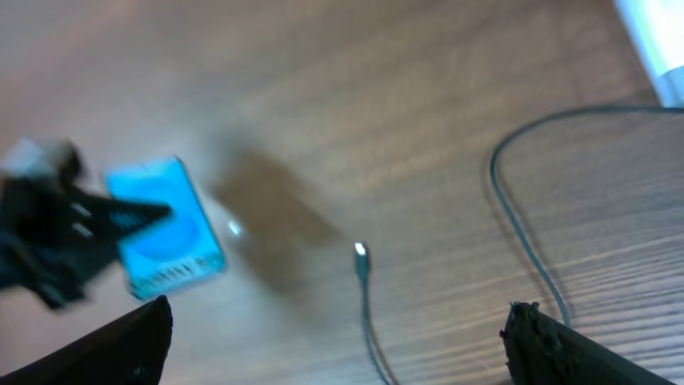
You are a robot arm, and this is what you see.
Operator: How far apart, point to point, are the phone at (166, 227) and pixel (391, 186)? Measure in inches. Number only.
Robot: 8.2
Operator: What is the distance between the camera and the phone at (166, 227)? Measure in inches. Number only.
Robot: 11.5
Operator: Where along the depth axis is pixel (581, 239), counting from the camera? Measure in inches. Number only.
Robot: 11.6
